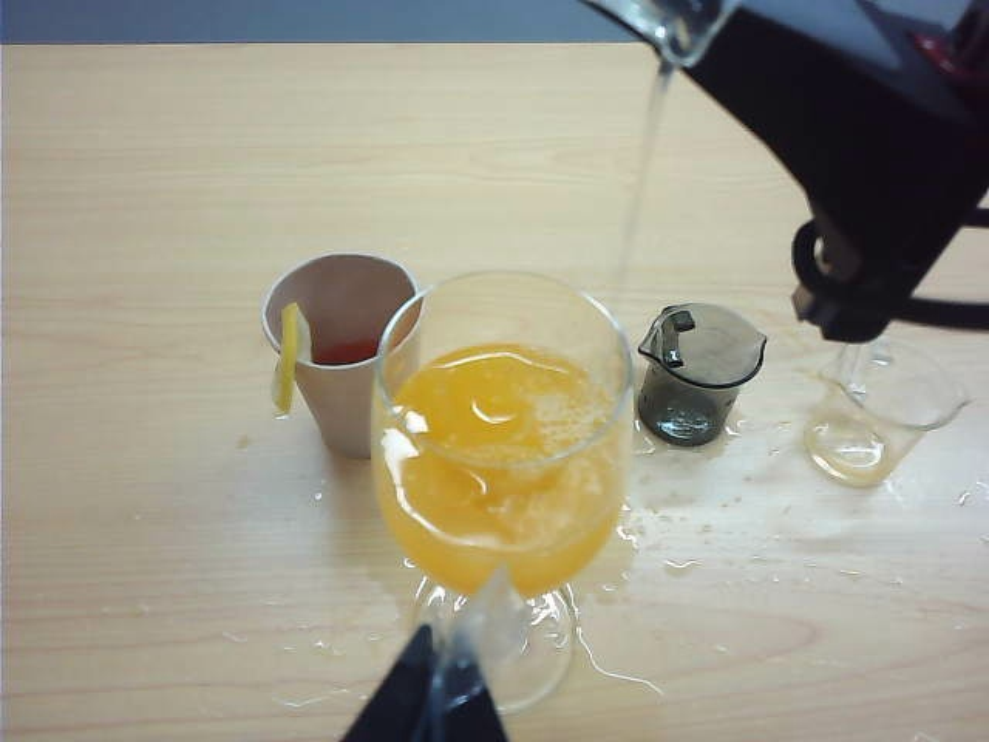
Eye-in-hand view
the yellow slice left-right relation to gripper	left
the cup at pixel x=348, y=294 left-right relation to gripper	left
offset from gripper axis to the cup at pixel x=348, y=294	left by 76 mm and down by 62 mm
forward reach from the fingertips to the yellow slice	207 mm
